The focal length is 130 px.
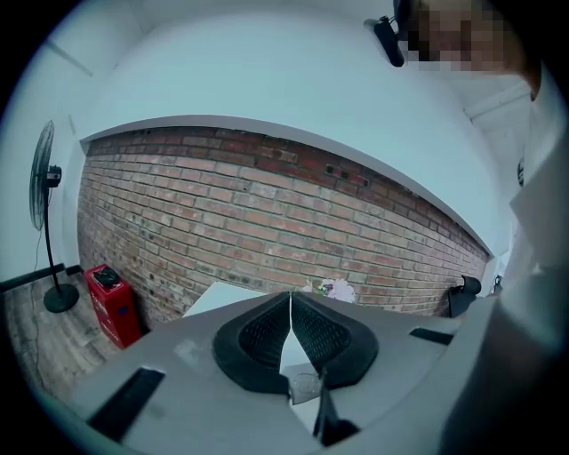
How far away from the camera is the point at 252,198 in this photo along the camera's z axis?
1.824ft

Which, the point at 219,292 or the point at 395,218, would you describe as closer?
the point at 219,292

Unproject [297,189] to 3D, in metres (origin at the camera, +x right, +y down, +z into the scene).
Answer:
(0.049, -0.162, 0.565)

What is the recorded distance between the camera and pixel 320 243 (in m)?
0.587

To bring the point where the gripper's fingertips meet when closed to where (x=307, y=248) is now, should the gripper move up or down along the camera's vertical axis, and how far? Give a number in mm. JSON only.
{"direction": "down", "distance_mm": 41}

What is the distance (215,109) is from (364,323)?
0.672 m

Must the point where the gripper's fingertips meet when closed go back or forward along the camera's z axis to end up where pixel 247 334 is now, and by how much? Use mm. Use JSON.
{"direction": "back", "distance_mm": 56}

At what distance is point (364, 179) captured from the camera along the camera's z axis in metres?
0.578

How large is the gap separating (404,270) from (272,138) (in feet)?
3.365

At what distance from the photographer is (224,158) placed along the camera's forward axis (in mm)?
534

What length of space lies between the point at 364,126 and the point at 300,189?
374 millimetres

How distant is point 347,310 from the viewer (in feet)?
0.215

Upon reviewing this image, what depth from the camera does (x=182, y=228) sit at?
0.544 meters

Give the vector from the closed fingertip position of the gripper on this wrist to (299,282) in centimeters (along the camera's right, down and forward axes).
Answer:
(5.3, 20.2, 48.4)

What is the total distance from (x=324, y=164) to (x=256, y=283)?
2.058ft

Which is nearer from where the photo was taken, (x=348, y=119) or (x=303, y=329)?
(x=303, y=329)

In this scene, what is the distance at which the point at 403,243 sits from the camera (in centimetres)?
61.7

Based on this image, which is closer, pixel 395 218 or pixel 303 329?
pixel 303 329

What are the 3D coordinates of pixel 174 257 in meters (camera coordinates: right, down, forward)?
(-0.555, 0.151, 0.550)

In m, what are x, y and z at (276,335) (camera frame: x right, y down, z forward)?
(-0.006, 0.075, 0.078)

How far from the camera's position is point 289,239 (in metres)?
0.577

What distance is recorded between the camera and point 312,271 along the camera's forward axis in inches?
23.36

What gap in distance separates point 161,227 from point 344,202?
90.6 centimetres

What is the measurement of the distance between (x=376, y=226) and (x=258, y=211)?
1.886 feet

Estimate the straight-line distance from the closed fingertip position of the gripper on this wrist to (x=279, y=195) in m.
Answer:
0.492

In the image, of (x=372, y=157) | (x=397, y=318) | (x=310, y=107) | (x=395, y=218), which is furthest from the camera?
(x=395, y=218)

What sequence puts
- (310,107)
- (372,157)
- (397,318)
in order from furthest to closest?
(372,157) > (310,107) > (397,318)
